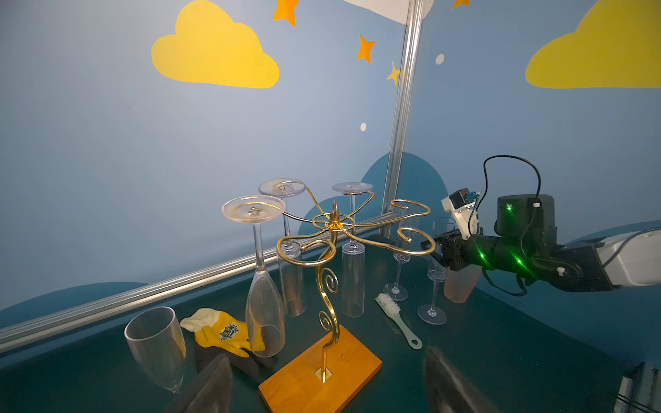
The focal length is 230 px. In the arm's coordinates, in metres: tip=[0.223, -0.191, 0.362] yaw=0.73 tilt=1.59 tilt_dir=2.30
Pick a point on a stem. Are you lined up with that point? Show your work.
Stem: pixel (260, 258)
Where the gripper would land if lowered straight down: below the picture
Gap right in the picture ~ -0.076 m
Gap up in the picture ~ 0.188 m
Picture right, in the arm's axes = (cos(yaw), sin(yaw)) = (cos(0.73), sin(0.73)) = (0.745, 0.667)
Picture up, in the arm's axes = (-sin(yaw), cos(yaw)) = (-0.667, 0.745)
Move = gap right * picture right + gap up * picture up = -0.076 * (0.745, 0.667) + 0.188 * (-0.667, 0.745) = (-0.182, 0.089) m
Target = tip + move = (0.223, -0.191) + (-0.182, 0.089) = (0.041, -0.102) m
Distance to move = sqrt((-0.182)**2 + 0.089**2) = 0.203 m
Lined up (within 0.02 m)? 0.203 >= 0.02, so no
